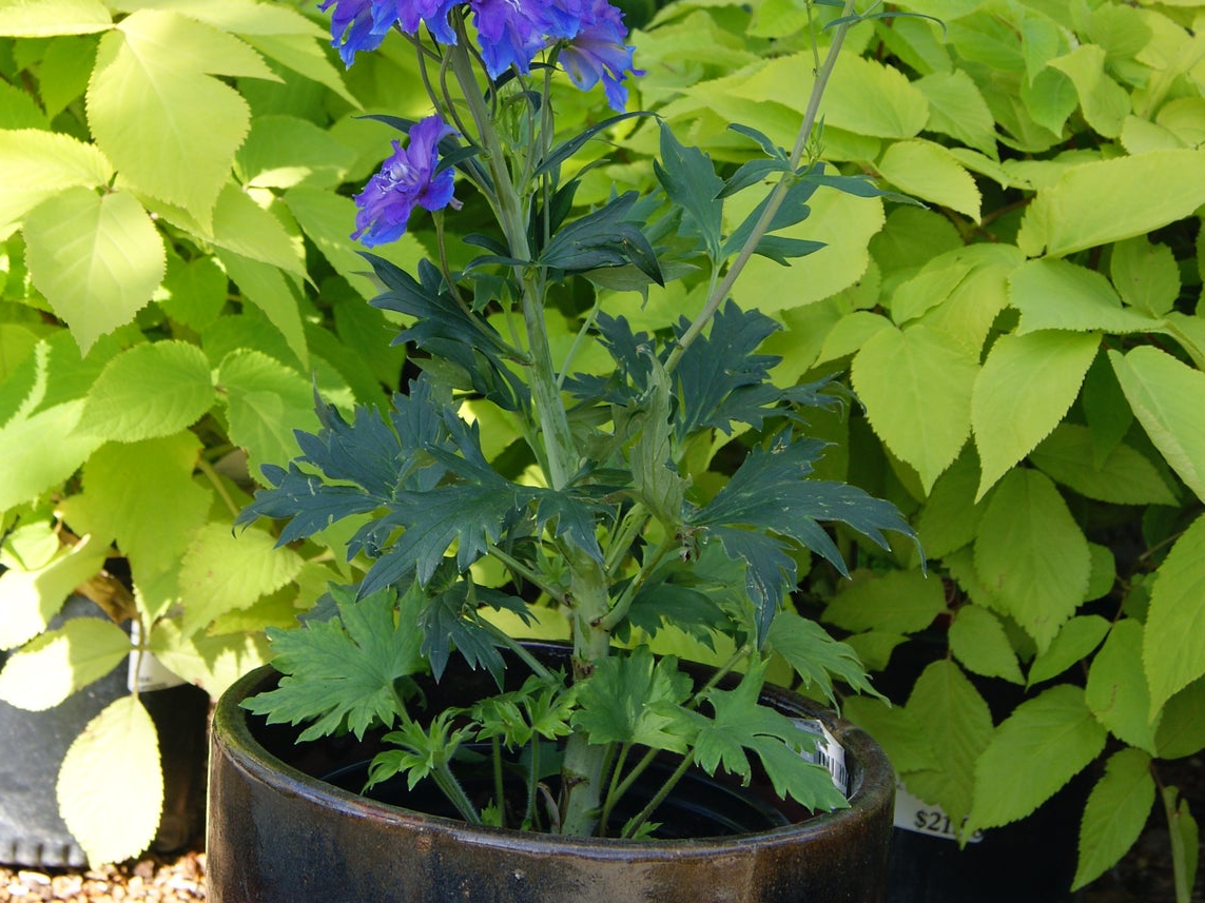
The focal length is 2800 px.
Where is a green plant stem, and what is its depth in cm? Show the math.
Position in the image: (554, 457)
Endpoints: (458, 46), (588, 836)
Span in the image = sqrt((588 - 458)^2 + (836 - 46)^2) = 801 px
Actual span ≈ 40.6 cm
Depth = focal length * actual span / span in the image = 2800 * 40.6 / 801 = 141.9 cm
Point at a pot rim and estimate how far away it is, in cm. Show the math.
Position in the image: (547, 844)
Endpoints: (211, 748), (890, 803)
Span in the image = sqrt((890 - 211)^2 + (803 - 748)^2) = 681 px
Actual span ≈ 34.3 cm
Depth = focal length * actual span / span in the image = 2800 * 34.3 / 681 = 141.0 cm
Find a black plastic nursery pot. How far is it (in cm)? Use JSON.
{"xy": [7, 744], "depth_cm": 193.8}
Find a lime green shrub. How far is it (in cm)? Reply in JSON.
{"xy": [986, 305], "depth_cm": 166.5}
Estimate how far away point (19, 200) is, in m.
1.636
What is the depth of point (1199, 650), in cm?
159.0
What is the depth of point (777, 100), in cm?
172.3
